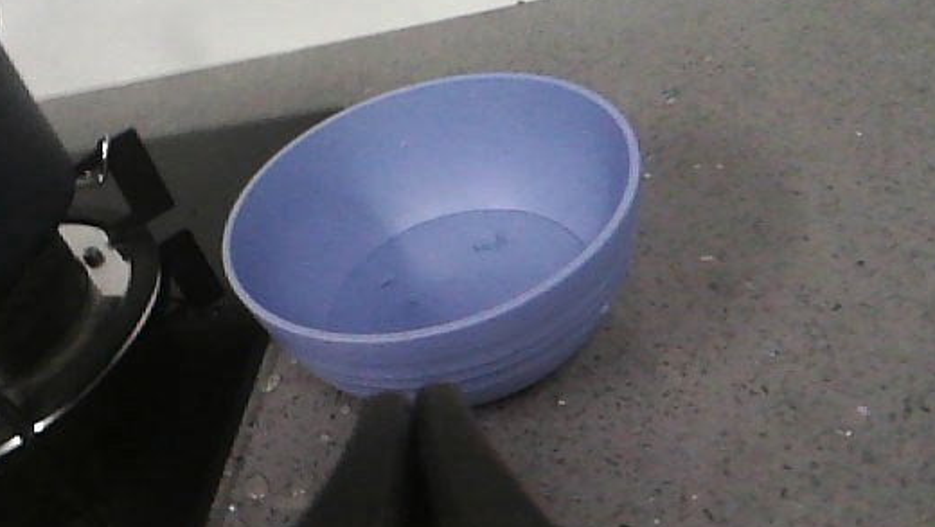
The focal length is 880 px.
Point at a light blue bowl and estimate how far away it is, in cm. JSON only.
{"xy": [439, 234], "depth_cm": 37.4}
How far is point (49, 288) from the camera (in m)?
0.387
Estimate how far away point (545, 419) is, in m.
0.303
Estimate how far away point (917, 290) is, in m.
0.305
